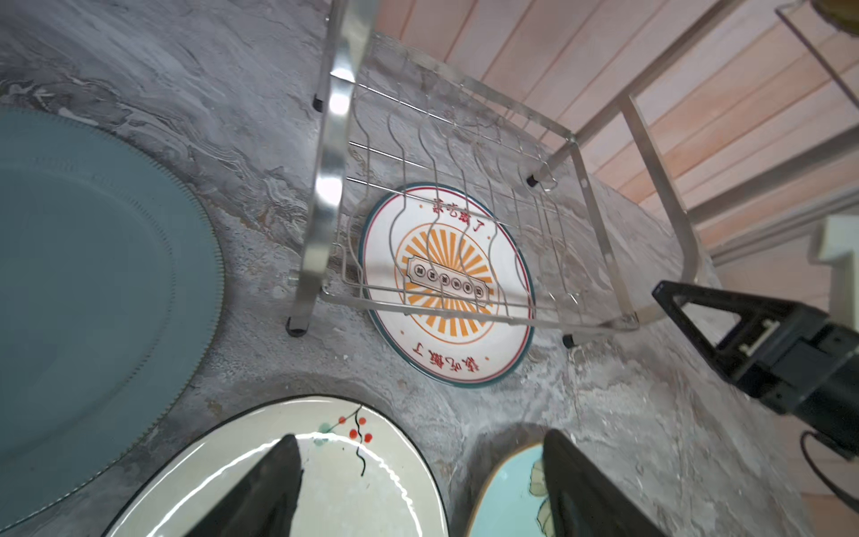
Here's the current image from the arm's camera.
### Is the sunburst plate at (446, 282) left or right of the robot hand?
Right

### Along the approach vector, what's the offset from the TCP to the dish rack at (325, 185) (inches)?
Roughly 2.7 in

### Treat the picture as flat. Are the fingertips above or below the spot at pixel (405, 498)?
Above

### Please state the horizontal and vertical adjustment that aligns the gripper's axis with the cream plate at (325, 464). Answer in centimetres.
Left: 6.3 cm, down: 10.5 cm

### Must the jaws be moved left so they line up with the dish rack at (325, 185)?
Yes

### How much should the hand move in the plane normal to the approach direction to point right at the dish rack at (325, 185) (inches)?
Left: 1.6 in, up: 2.4 in

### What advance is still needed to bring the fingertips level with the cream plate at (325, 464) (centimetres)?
Roughly 6.1 cm

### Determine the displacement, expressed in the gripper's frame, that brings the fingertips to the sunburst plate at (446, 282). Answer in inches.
Right: 1.0 in, down: 2.3 in, forward: 8.3 in

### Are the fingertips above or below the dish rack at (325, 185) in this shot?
Below

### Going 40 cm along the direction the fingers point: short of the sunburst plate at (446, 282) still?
No

